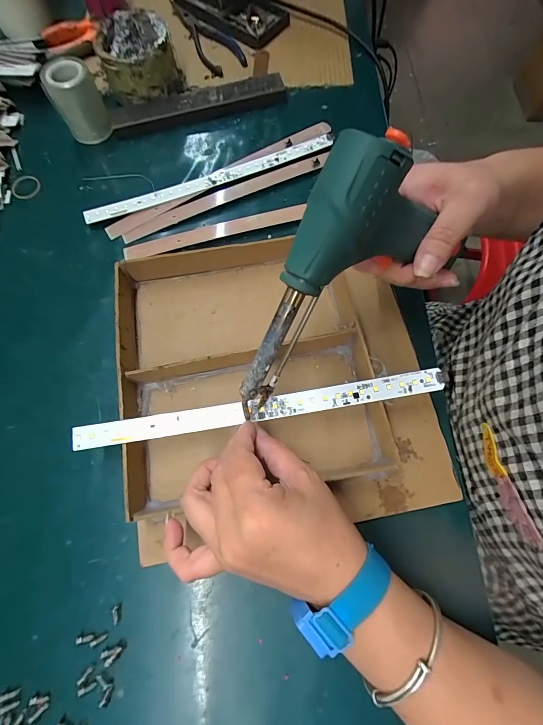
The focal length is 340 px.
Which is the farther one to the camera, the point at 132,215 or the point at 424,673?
the point at 132,215

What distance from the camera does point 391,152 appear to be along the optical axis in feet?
0.571

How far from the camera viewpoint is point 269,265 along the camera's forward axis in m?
0.350

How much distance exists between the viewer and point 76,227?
37.7 cm

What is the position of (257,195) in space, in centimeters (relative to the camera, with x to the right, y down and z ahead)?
(-1.5, -18.4, 38.4)

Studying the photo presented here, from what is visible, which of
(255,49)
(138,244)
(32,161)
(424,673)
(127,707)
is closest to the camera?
(424,673)

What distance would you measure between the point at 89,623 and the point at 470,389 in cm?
33.0

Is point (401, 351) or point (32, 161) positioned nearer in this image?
point (401, 351)

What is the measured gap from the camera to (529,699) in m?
0.185

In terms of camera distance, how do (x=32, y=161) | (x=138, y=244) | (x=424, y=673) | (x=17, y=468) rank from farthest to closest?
(x=32, y=161) → (x=138, y=244) → (x=17, y=468) → (x=424, y=673)

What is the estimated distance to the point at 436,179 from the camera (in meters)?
0.229

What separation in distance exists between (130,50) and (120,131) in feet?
0.271

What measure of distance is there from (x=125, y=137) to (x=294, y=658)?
1.792 feet

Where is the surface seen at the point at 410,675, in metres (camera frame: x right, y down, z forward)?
(0.075, 0.169, 0.184)

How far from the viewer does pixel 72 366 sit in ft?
1.058

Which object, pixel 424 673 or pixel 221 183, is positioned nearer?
pixel 424 673

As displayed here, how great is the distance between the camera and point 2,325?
338 mm

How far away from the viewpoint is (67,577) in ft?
0.868

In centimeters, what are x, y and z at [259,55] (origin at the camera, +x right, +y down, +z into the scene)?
(-1.7, -40.8, 46.3)

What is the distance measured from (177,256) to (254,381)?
156 mm

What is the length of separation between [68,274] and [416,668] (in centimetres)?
42.5

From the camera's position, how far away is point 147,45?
0.405 metres

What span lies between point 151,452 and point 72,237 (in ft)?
0.841
